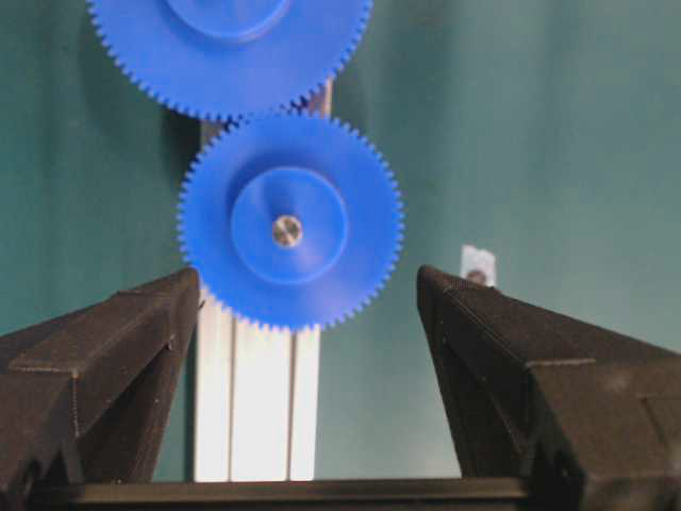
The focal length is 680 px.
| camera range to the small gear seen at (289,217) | 281 mm |
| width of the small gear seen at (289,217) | 102 mm |
